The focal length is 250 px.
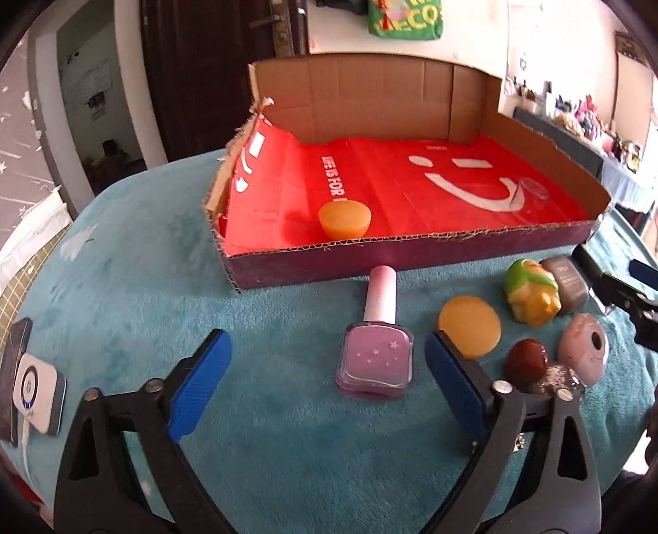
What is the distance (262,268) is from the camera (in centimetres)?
13.8

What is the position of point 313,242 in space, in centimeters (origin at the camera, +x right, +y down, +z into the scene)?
(-0.9, -1.3, 17.8)

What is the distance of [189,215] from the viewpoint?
0.231 metres

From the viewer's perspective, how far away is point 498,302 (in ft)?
0.457

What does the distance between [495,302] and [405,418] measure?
9.8cm

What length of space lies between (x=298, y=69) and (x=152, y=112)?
1.189m

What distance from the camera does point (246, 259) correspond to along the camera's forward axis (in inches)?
5.04

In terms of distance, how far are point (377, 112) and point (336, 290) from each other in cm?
28.4

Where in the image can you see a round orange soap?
(469, 327)

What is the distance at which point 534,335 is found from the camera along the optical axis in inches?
4.64

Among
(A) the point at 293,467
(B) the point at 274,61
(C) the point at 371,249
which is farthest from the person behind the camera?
(B) the point at 274,61

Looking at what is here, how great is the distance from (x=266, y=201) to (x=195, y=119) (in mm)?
1037

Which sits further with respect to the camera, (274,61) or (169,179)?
(169,179)

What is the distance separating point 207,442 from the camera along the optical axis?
9.0 cm

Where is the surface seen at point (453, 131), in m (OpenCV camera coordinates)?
(0.201, -0.208, 0.328)

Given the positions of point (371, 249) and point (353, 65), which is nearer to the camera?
point (371, 249)

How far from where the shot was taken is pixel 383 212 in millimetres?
206

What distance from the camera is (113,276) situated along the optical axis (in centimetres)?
17.4
